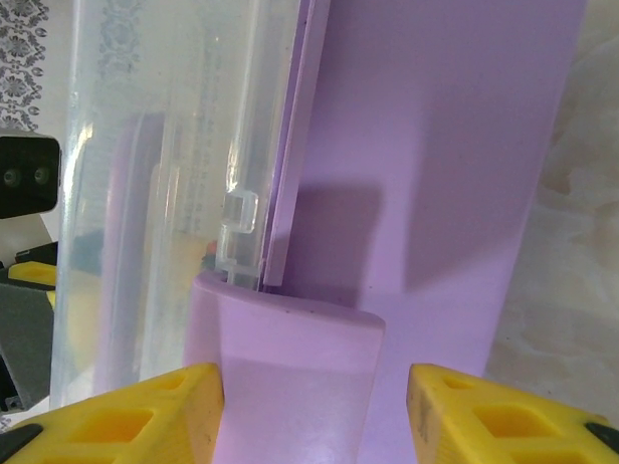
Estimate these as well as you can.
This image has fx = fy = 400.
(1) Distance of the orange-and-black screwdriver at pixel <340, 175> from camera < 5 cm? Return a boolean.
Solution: Not in frame
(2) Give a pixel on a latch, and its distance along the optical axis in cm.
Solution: <287, 372>, 7.9 cm
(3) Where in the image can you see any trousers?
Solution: No trousers in this image
